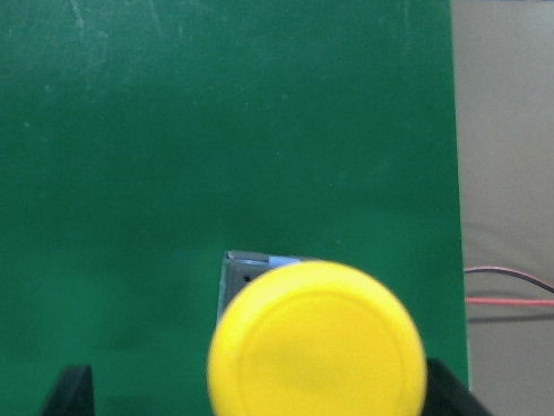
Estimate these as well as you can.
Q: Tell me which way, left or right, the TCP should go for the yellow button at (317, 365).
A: right
